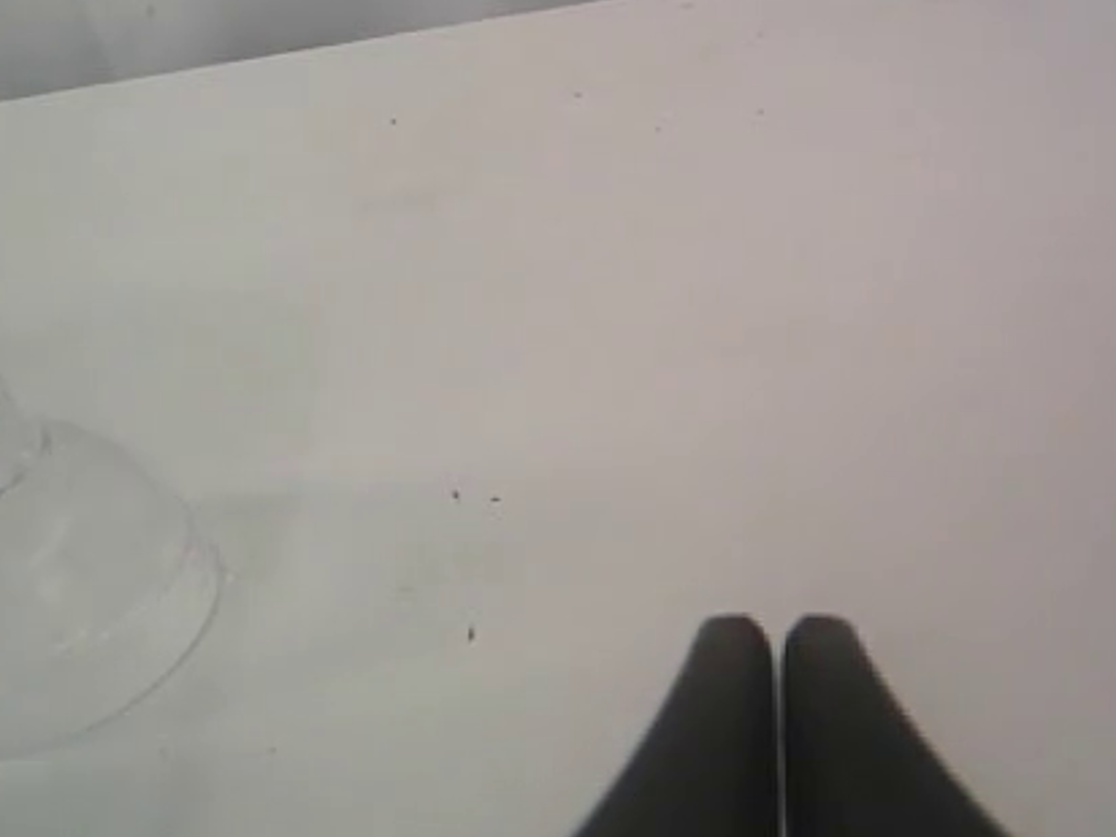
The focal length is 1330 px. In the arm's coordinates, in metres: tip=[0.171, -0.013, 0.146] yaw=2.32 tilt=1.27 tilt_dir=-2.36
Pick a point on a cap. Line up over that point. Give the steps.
Cap: pixel (12, 567)
Spot straight below the gripper: below the picture
Offset right in the picture ≈ -0.195 m
Offset up in the picture ≈ 0.169 m
Picture right, in the arm's axes = (cos(yaw), sin(yaw)) = (cos(2.32), sin(2.32)) = (-0.681, 0.732)
Picture up, in the arm's axes = (-sin(yaw), cos(yaw)) = (-0.732, -0.681)
Move = offset right * picture right + offset up * picture up = -0.195 * (-0.681, 0.732) + 0.169 * (-0.732, -0.681) = (0.009, -0.258) m
New position = tip + move = (0.171, -0.013) + (0.009, -0.258) = (0.180, -0.271) m
Distance to move = sqrt(0.009^2 + (-0.258)^2) = 0.258 m
Lined up to begin with (within 0.02 m)? 0.258 >= 0.02, so no
